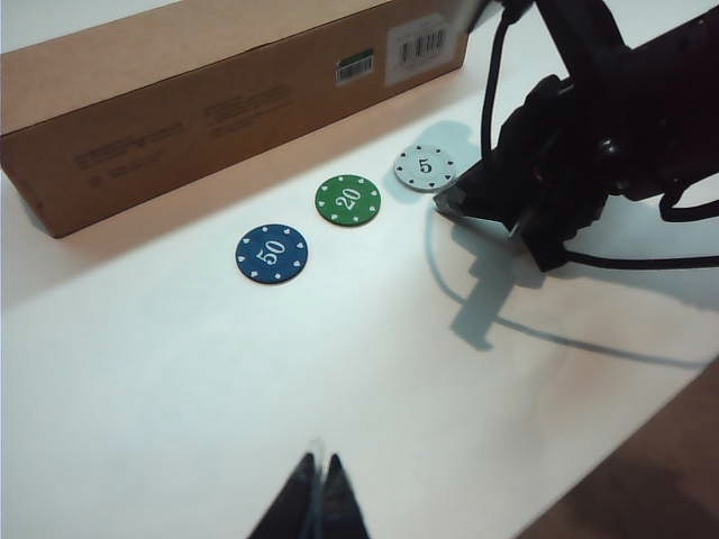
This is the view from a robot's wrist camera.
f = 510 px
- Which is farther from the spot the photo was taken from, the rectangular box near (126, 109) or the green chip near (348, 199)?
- Farther: the green chip
